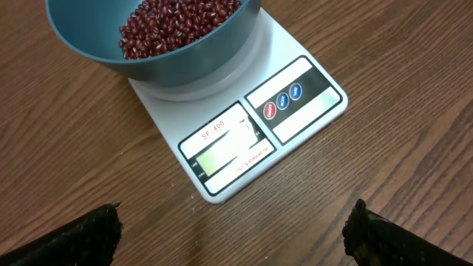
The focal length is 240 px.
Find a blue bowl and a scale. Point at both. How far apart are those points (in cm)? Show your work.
Blue bowl: pixel (86, 21), depth ≈ 19.8 cm
Scale: pixel (233, 119), depth ≈ 21.0 cm
Difference across the image ≈ 14.8 cm
Depth difference = 21.0 - 19.8 = 1.2 cm
Straight-line distance = √(difference across the image² + depth difference²) = √(14.8² + 1.2²) = 14.8 cm
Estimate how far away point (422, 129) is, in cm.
20.3
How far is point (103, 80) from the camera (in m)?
0.27
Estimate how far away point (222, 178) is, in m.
0.20
